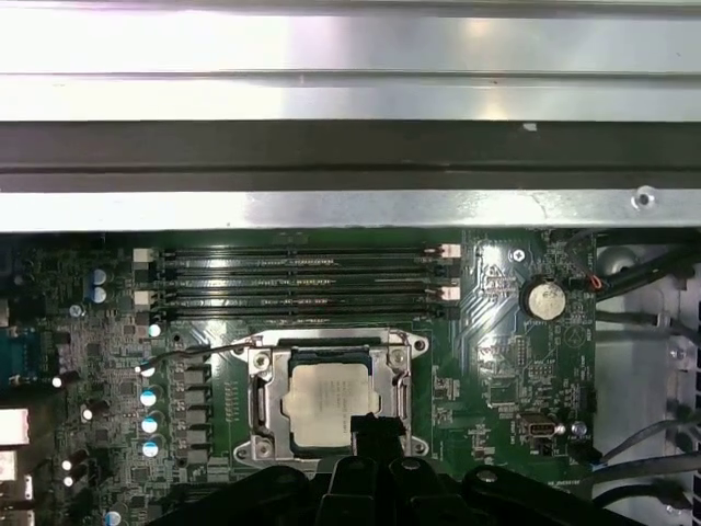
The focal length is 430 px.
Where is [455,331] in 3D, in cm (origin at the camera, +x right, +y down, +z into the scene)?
(5.6, 3.4, 23.3)

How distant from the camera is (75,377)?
0.735 ft

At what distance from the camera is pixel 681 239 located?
0.812ft

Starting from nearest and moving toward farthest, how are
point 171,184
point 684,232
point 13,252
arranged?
point 171,184, point 13,252, point 684,232

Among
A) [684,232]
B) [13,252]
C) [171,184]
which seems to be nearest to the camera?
[171,184]

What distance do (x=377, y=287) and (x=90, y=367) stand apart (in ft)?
0.515

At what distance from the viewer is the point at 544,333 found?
0.772 ft

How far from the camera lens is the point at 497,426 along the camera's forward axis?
0.776ft

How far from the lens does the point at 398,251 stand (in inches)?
8.94

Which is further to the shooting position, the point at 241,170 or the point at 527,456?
the point at 527,456

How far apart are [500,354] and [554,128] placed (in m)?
0.179

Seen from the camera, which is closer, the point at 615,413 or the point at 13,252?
the point at 13,252

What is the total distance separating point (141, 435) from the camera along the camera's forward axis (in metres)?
0.229

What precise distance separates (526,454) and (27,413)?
0.827 ft

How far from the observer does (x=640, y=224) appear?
0.263 ft

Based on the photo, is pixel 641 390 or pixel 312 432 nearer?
pixel 312 432

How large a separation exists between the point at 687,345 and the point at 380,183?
26.2cm

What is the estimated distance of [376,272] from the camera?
22.8 cm

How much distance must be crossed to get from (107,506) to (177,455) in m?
0.047

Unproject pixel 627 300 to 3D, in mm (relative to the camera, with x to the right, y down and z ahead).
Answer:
(164, 19, 254)

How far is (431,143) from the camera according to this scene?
0.251 ft

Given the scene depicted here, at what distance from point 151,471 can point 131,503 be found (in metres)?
0.020

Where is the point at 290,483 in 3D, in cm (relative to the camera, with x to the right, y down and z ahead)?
(-1.5, 5.4, 10.7)
